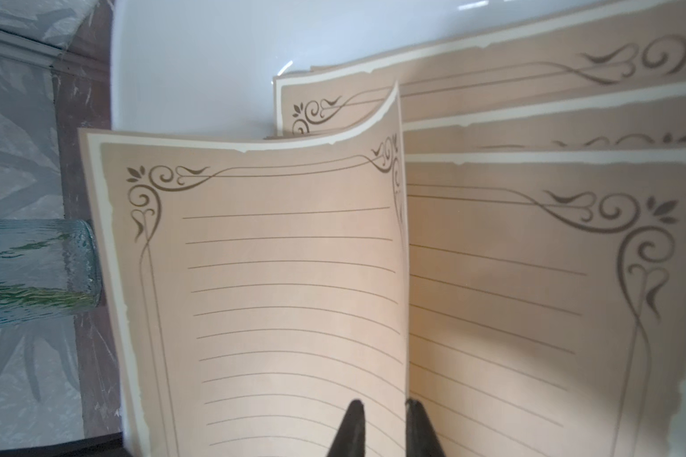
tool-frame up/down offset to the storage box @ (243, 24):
Up: 10.8 cm
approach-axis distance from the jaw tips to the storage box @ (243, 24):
9.0 cm
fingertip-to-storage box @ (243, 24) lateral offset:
Left: 6.1 cm
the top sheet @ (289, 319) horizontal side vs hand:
Left
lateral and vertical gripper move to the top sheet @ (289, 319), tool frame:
Left: 5.2 cm; down: 2.0 cm
